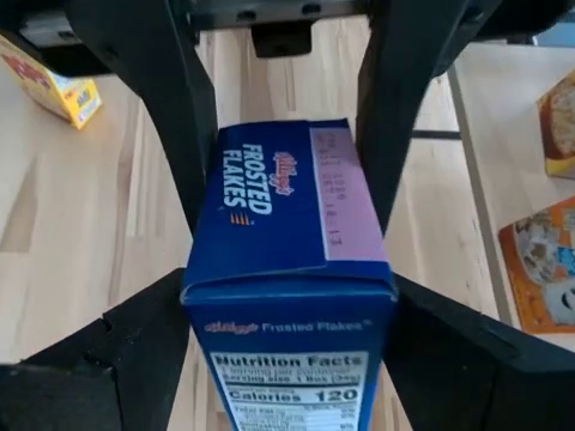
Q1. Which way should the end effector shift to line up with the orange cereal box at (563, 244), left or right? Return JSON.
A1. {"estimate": "right"}

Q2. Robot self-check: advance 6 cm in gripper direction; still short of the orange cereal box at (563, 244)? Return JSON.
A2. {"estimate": true}

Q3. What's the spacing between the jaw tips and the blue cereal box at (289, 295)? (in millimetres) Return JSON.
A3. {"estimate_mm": 33}

